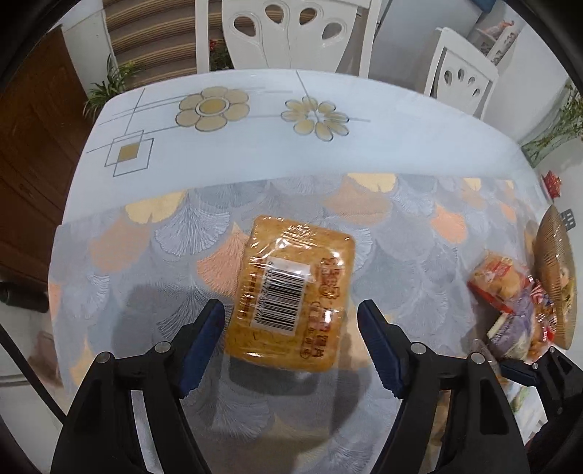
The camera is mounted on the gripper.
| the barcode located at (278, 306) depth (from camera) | 10.1cm |
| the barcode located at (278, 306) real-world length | 3.4cm |
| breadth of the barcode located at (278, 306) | 2.0cm |
